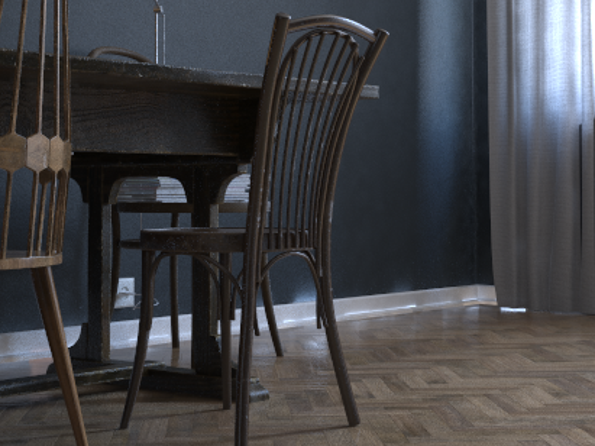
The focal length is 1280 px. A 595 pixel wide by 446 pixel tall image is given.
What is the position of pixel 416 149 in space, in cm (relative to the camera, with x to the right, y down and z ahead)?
(48, -30, 520)

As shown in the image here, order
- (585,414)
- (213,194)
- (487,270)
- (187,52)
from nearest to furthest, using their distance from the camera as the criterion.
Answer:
(585,414) → (213,194) → (187,52) → (487,270)

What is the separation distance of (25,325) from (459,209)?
88.6 inches

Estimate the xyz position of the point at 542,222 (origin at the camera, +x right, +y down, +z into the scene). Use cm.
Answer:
(98, 0, 513)

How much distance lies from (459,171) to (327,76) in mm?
936

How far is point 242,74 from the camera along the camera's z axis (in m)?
2.63

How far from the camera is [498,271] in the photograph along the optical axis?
5222 millimetres

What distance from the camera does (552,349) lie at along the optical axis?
153 inches

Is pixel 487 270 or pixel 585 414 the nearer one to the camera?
pixel 585 414

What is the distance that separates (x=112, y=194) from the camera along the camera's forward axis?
10.8ft

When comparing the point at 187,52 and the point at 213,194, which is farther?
the point at 187,52

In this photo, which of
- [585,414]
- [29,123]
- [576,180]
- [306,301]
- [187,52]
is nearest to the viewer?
[29,123]

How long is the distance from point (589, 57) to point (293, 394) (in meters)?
2.42

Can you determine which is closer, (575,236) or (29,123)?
(29,123)

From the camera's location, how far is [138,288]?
4.09 meters

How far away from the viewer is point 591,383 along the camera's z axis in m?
3.22

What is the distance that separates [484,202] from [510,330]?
116 cm

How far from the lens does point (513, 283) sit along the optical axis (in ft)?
17.0

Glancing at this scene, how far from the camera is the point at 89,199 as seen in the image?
3341 mm

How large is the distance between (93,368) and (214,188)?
20.4 inches

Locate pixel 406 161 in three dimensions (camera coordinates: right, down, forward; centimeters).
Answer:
(44, -25, 514)

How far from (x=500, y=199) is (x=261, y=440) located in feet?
9.49

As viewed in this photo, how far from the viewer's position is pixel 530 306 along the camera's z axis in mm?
5133
